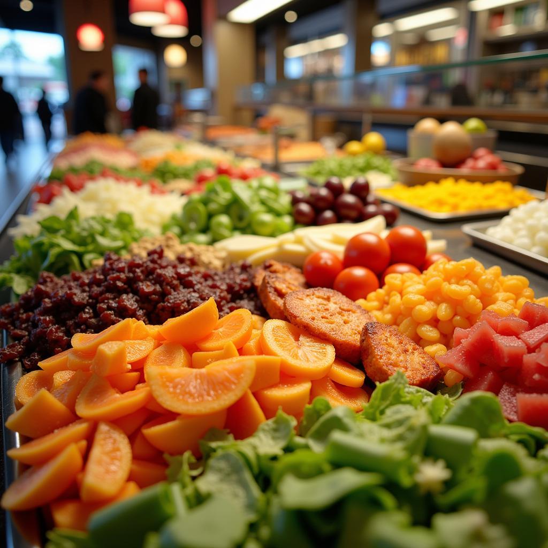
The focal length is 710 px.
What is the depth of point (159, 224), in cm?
66.8
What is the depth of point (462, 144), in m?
0.773
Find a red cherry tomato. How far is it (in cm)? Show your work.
Pixel: (356, 282)
Endpoints: (333, 283), (378, 280)
Size in pixels = √((378 - 333)² + (283 - 280)²) = 45 px
True size ≈ 3.2 cm
Distance = focal length × true size / size in pixels = 710 × 3.2 / 45 = 50.5 cm
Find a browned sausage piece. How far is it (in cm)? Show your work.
Pixel: (328, 318)
Endpoints: (290, 293), (359, 339)
Size in pixels = √((359 - 290)² + (339 - 293)²) = 83 px
True size ≈ 5.2 cm
Distance = focal length × true size / size in pixels = 710 × 5.2 / 83 = 44.5 cm
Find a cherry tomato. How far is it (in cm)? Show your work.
Pixel: (367, 252)
Endpoints: (344, 249), (389, 256)
Size in pixels = √((389 - 344)² + (256 - 249)²) = 46 px
True size ≈ 3.3 cm
Distance = focal length × true size / size in pixels = 710 × 3.3 / 46 = 50.9 cm
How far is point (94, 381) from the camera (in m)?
0.384
